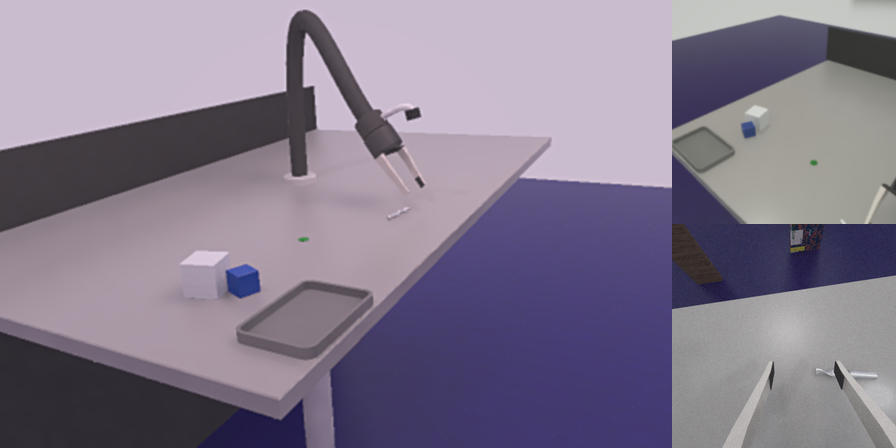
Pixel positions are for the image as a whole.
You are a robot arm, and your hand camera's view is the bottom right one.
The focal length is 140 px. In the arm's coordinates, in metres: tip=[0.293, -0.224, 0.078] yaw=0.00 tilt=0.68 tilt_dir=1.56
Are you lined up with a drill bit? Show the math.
Drill bit: at (853, 372)
Spot straight below the gripper: (801, 368)
Offset right in the image ≈ 0.067 m
Offset up in the image ≈ -0.007 m
Image right, in the arm's axes = (cos(yaw), sin(yaw)) = (cos(0.00), sin(0.00)) = (1.000, 0.000)
Image up, in the arm's axes = (-sin(yaw), cos(yaw)) = (0.000, 1.000)
Move = offset right * image right + offset up * image up = 0.067 * (1.000, 0.000) + (-0.007) * (0.000, 1.000) = (0.067, -0.007) m
Target = tip + move = (0.293, -0.224) + (0.067, -0.007) = (0.360, -0.231) m
Length of the move = sqrt(0.067^2 + (-0.007)^2) = 0.067 m
Lined up (within 0.02 m)? 0.067 >= 0.02, so no
